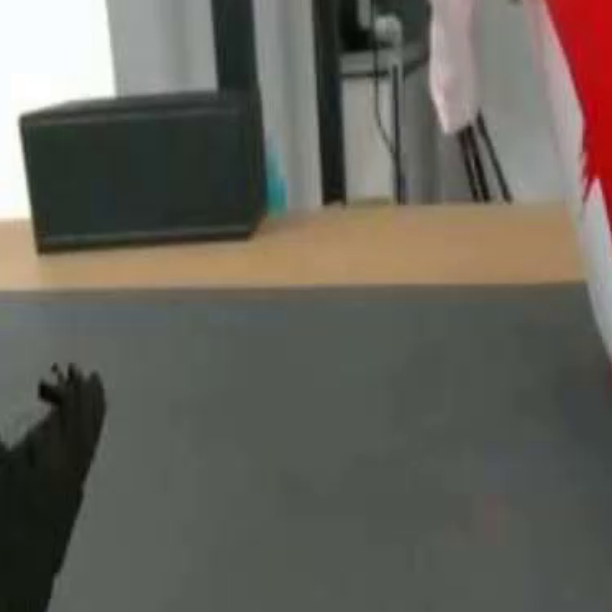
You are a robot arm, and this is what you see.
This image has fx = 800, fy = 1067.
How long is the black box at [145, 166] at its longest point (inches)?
I'd say 8.4 inches.
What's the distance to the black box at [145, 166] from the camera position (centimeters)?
The black box at [145, 166] sits about 72.1 centimeters away.
